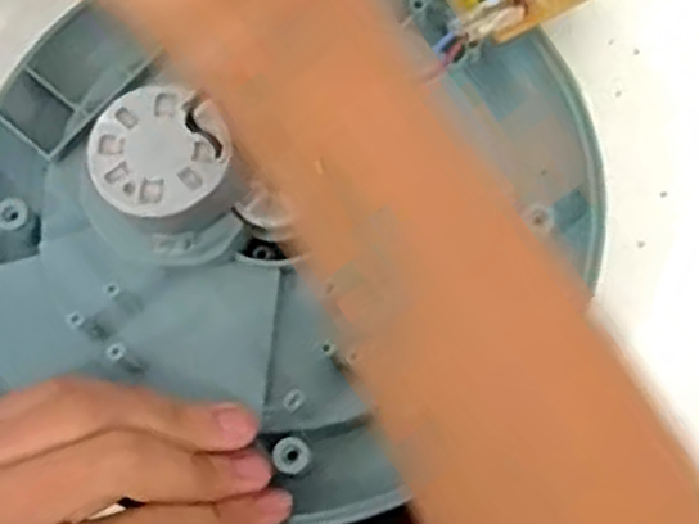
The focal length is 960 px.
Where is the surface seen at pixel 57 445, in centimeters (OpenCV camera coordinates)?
(-8.8, 5.6, 30.6)

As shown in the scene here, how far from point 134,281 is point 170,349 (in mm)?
28

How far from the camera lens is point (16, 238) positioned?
0.388 meters

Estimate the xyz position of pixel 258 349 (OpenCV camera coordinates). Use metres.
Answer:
(-0.031, 0.032, 0.350)

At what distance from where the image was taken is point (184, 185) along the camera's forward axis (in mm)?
336

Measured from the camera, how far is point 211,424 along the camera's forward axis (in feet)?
1.075

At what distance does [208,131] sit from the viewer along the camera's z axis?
0.337 m

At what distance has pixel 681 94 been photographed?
1.287ft

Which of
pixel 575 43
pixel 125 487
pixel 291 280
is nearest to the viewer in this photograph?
pixel 125 487

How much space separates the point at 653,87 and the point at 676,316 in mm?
100

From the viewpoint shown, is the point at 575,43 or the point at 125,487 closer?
the point at 125,487

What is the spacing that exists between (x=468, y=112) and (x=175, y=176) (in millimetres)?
127

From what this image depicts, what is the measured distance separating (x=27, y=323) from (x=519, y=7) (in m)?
0.217

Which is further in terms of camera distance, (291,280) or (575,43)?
(575,43)

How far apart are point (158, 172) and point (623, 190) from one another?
0.594 ft

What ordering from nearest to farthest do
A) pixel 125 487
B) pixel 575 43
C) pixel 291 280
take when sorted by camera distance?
1. pixel 125 487
2. pixel 291 280
3. pixel 575 43

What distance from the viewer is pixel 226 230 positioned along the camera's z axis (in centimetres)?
35.4

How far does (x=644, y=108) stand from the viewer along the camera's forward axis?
0.391 m

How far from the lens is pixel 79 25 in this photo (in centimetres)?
40.3

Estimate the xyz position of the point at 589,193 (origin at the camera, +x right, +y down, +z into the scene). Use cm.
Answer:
(9.3, -2.7, 36.3)

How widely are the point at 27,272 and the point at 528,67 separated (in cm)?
21.1

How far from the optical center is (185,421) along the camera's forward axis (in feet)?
1.063
